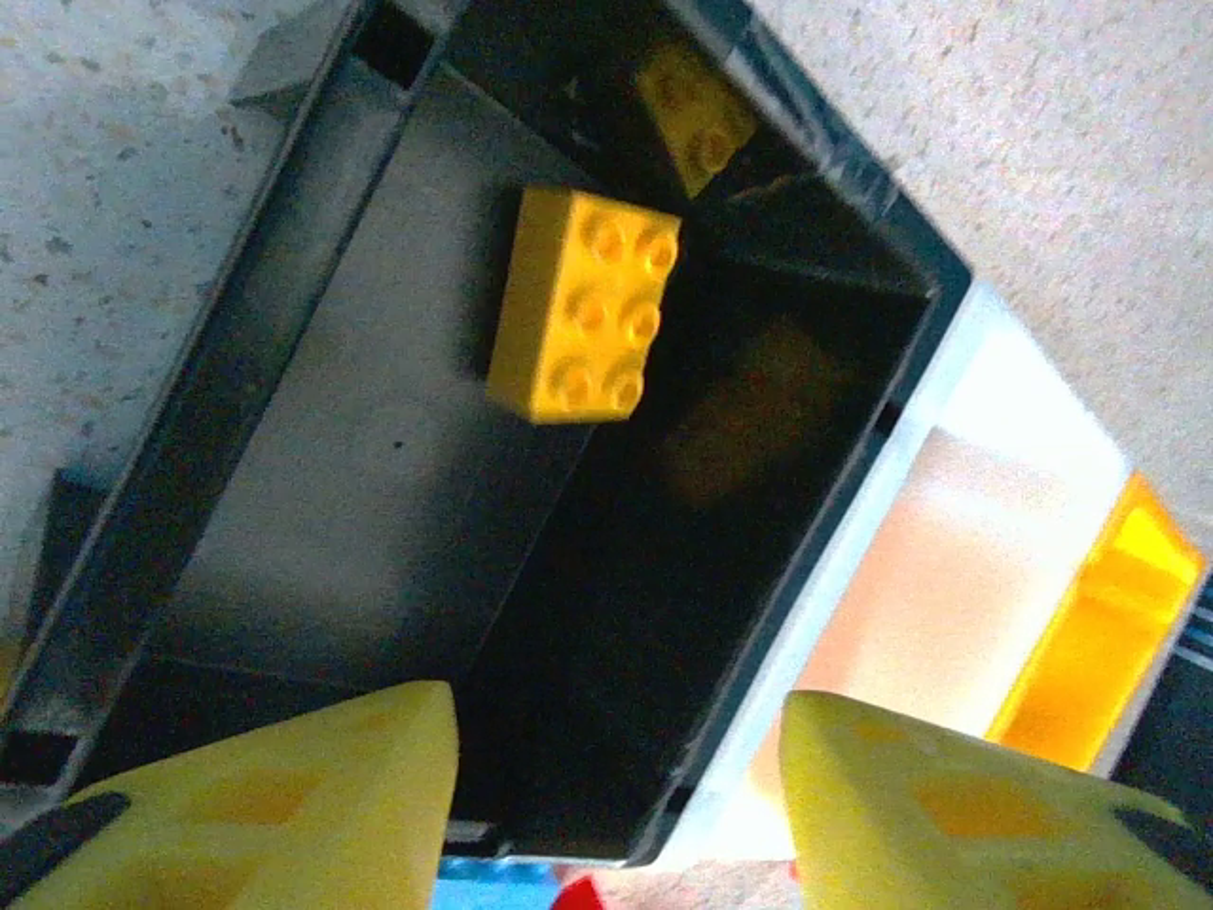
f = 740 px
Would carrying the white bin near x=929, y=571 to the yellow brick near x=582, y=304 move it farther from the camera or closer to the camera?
closer
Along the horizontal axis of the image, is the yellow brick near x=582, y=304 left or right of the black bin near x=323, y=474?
right
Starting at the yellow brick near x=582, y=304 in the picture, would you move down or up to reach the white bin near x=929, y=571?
down
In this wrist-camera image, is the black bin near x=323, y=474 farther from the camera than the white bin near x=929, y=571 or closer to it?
closer
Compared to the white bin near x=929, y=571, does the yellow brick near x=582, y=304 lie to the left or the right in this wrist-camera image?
left
